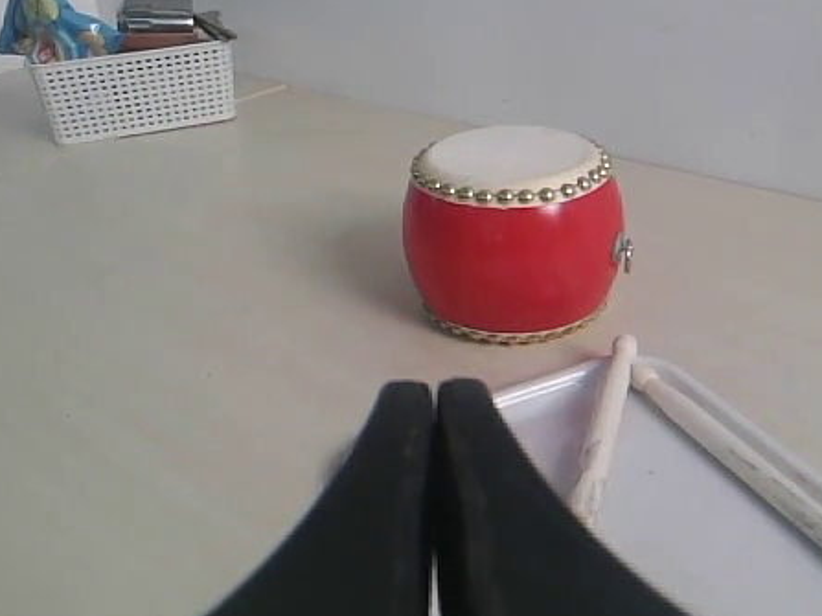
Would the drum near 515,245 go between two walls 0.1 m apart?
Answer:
No
